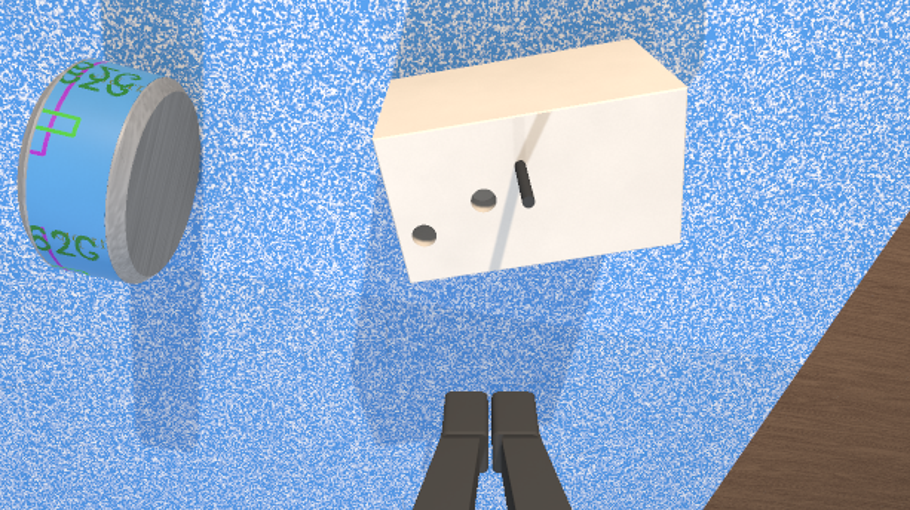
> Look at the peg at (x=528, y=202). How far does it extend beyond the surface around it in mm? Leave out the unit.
30
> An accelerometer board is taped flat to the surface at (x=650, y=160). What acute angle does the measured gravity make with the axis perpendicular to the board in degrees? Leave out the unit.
0
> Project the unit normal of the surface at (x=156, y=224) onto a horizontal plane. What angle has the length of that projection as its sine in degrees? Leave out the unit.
90
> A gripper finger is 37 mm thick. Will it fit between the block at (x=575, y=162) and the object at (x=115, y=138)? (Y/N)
Y
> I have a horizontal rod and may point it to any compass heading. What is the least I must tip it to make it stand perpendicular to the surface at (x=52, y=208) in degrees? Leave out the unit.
82
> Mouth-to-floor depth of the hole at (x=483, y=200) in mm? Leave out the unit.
10
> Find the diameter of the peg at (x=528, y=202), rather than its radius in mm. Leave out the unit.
4
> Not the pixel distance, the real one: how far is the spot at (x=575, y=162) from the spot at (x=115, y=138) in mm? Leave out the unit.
159
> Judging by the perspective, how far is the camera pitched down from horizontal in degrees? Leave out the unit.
59
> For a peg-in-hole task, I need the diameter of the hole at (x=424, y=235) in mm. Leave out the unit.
9
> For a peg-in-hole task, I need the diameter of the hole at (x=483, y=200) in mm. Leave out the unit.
9
